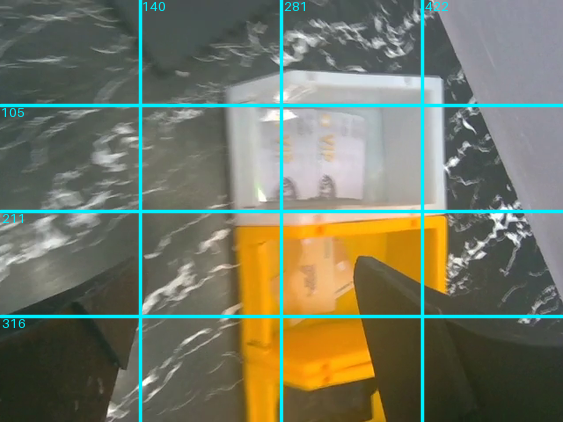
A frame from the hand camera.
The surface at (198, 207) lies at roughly 14 inches from the camera.
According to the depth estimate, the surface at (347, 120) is 15 inches from the camera.
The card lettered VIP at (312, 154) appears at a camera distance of 15 inches.
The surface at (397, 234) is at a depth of 16 inches.
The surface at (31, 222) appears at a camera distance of 12 inches.
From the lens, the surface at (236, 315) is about 14 inches away.
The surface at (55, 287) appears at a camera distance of 12 inches.
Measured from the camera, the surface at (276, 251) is 15 inches away.
